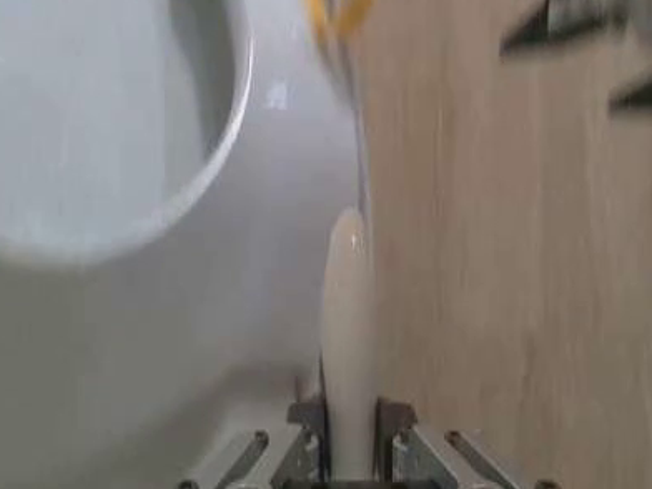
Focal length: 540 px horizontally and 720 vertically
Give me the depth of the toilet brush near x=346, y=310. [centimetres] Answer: 18.7 centimetres from the camera.
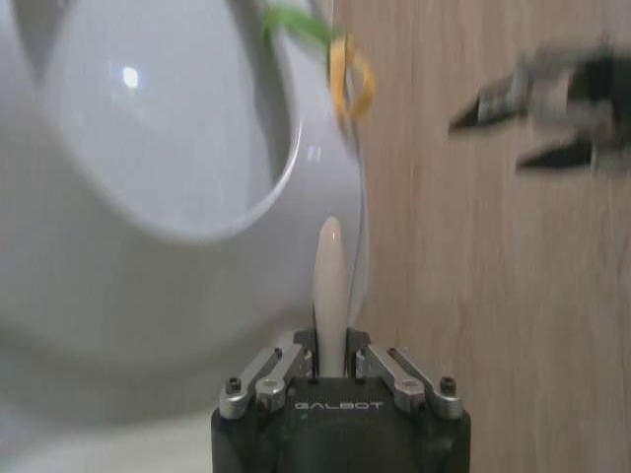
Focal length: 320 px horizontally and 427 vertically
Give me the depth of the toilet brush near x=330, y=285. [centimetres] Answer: 18.3 centimetres from the camera.
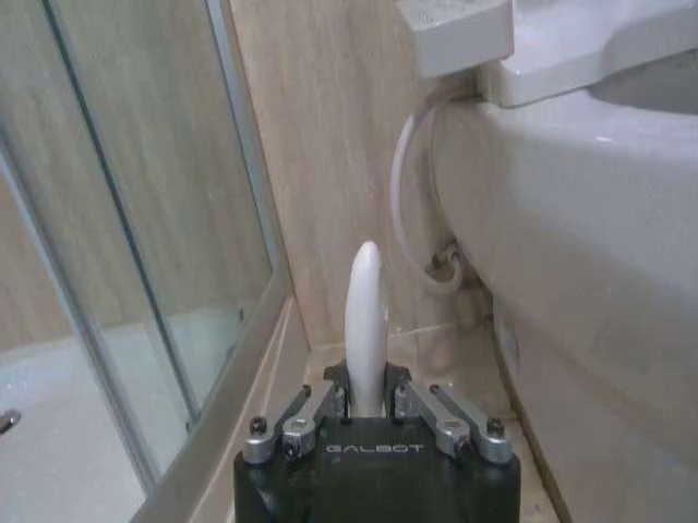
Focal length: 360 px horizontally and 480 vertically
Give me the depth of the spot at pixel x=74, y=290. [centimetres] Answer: 28.4 centimetres from the camera.
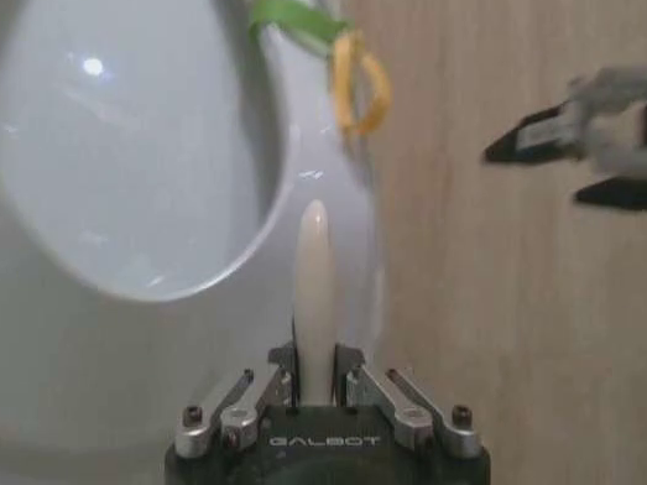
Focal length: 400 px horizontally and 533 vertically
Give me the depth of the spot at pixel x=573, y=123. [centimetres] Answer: 21.4 centimetres from the camera.
